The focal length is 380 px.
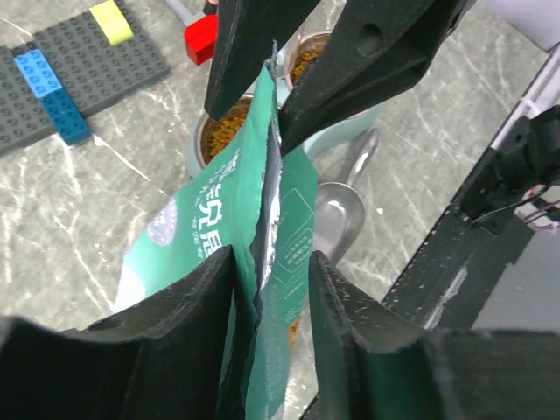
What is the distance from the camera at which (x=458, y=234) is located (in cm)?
52.8

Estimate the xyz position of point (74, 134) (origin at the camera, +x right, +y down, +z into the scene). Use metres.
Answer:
(-0.248, -0.091, 0.459)

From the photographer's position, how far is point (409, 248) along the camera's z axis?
516 millimetres

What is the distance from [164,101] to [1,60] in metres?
0.202

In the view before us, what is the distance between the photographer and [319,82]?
0.410ft

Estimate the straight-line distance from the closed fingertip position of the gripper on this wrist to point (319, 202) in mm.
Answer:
366

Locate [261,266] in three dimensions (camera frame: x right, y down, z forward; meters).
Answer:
(-0.006, 0.019, 0.124)

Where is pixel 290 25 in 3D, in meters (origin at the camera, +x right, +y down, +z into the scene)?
(0.004, -0.078, 0.159)

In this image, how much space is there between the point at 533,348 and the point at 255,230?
99 mm

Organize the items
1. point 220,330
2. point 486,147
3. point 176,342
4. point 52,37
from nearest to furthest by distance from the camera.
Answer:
point 176,342, point 220,330, point 52,37, point 486,147

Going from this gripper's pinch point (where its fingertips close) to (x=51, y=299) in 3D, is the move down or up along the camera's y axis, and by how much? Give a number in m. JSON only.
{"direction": "down", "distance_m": 0.086}

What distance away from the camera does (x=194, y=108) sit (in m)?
0.521

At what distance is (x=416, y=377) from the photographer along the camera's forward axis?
0.039 meters

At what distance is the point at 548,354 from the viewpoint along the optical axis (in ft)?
0.105

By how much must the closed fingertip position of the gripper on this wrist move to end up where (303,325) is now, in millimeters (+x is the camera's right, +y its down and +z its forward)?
(32, 127, 323)

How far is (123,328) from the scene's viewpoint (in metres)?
0.073

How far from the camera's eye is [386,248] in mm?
512

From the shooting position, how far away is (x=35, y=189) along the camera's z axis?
1.532ft

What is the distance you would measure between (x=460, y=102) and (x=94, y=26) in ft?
1.778

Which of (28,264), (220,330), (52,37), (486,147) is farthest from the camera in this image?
(486,147)

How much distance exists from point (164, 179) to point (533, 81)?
2.003ft

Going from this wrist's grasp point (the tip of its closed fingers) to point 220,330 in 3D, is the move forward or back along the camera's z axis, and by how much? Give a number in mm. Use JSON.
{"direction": "back", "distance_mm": 29}

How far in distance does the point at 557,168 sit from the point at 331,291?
18.56 inches

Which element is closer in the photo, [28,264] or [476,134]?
[28,264]

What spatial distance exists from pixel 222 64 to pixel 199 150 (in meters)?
0.316

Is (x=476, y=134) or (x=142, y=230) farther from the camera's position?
(x=476, y=134)

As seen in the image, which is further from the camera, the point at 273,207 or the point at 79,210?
the point at 79,210
